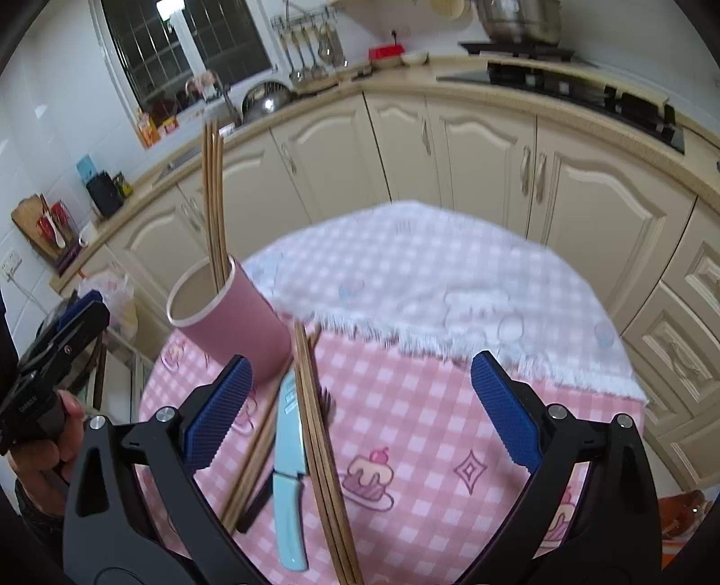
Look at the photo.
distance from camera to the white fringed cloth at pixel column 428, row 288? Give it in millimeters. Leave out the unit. 280
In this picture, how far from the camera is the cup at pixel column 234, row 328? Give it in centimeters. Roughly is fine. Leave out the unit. 21
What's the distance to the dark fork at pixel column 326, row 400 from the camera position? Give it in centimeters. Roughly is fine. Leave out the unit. 22
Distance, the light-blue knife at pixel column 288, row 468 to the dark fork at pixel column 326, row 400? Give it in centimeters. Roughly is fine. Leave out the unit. 7
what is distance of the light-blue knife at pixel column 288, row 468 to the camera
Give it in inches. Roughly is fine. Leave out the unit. 7
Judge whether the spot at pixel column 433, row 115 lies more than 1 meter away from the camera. No.
